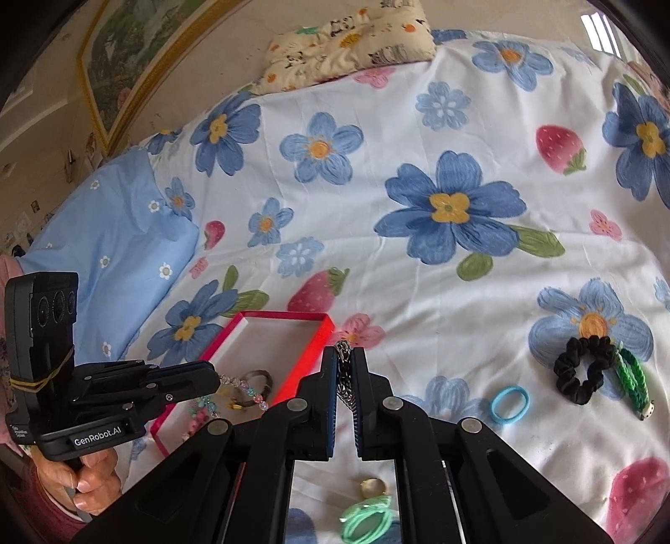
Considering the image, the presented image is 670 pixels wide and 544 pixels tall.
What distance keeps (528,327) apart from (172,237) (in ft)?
3.027

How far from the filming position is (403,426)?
0.219 feet

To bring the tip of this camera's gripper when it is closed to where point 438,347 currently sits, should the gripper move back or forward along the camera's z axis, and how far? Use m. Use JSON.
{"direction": "forward", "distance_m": 0.136}

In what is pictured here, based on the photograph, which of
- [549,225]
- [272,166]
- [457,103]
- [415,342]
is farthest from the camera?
[272,166]

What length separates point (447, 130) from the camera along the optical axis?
407 millimetres

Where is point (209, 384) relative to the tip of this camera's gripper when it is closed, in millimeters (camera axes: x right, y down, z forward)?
(-91, 31, 23)

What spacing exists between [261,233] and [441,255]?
443 millimetres

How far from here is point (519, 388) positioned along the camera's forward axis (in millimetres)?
187

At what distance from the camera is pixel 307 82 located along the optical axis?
449 mm

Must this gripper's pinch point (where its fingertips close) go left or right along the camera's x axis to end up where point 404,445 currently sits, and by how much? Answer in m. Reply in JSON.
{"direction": "right", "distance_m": 0.016}

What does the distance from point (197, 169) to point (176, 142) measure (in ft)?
0.683

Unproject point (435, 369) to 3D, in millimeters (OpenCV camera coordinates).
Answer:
(101, 87, 250)

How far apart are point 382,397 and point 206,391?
0.422 ft

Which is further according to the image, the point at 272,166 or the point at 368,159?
the point at 272,166

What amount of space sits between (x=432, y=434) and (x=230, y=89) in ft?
3.356

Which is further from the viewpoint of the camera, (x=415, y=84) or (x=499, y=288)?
(x=415, y=84)

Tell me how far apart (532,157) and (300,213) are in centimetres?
53.1

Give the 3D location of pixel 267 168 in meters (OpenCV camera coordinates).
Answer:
(-0.172, -0.284, 0.553)

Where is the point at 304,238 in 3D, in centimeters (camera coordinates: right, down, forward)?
(-7.8, -10.6, 55.9)

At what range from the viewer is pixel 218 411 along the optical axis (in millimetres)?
311

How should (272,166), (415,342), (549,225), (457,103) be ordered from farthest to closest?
(272,166)
(457,103)
(549,225)
(415,342)

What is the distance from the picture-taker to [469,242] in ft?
1.222

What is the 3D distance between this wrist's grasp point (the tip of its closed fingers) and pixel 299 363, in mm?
181

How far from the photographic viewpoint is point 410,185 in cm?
47.8

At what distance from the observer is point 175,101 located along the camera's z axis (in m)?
0.727

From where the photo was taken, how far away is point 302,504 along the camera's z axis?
17.6 centimetres

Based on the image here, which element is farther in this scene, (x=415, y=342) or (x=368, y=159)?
(x=368, y=159)
